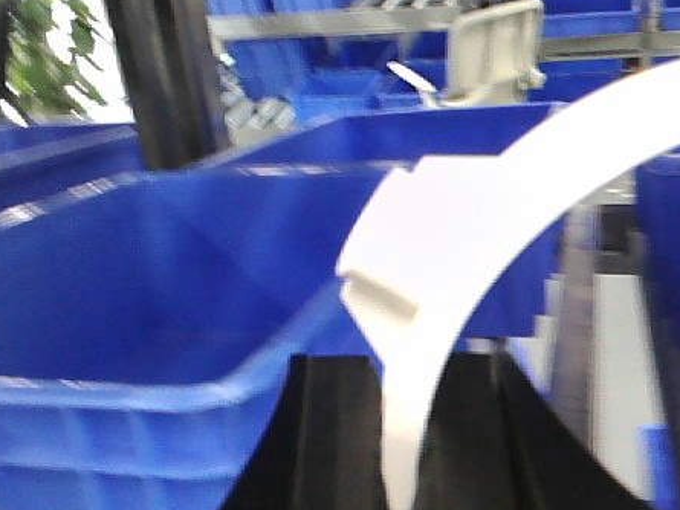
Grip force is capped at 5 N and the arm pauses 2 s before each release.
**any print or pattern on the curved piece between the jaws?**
No, it looks plain white with no visible print or pattern.

**What's the distance from my viewpoint to point x=498, y=208? (Unit: centimeters) Tell me briefly.**
11.4 cm.

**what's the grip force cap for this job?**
5 N

**Is point x=205, y=223 farther from the camera than point x=35, y=304, or is it the other way around? Answer in a sentence.**
Point x=205, y=223 is further.

**If I'm looking through this camera, how far away is the similar white strip located at x=552, y=151? (Unit: centimeters) Answer in a sentence.**
I'd say 11.5 cm.

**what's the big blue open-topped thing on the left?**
It's a blue bin.

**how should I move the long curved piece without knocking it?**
Slowly, keeping its free end clear of bins.

